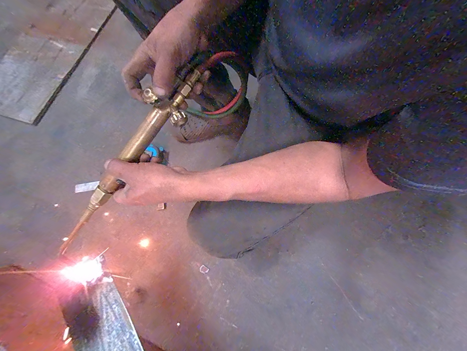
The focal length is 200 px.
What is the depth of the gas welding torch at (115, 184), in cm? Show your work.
Endpoints: (194, 71), (58, 253)
True size ≈ 35.5 cm
Apparent size = √((194 - 58)² + (253 - 71)²) = 227 px
Distance from the camera = focal length × true size / apparent size = 200 × 35.5 / 227 = 31.3 cm
